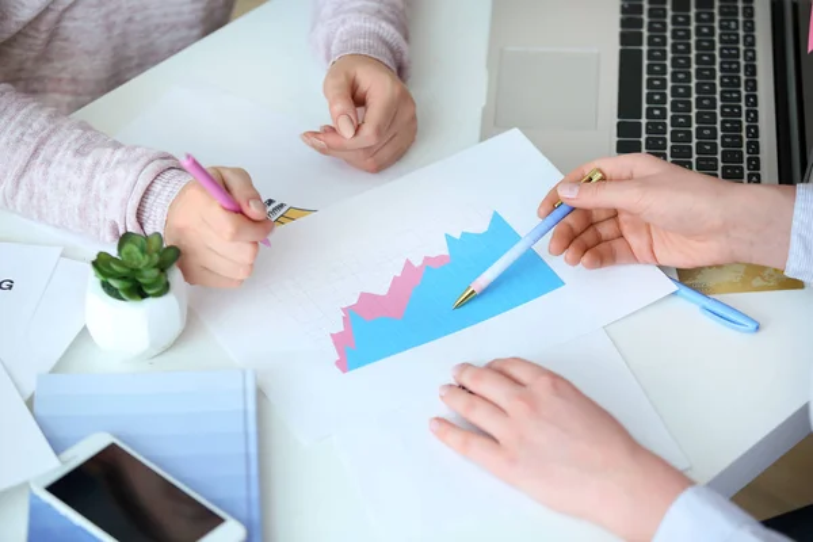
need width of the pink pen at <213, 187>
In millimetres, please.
9 millimetres

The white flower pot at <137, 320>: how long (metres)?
0.06 metres

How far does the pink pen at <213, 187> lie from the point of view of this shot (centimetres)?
101 centimetres

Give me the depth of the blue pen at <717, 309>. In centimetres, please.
105 centimetres

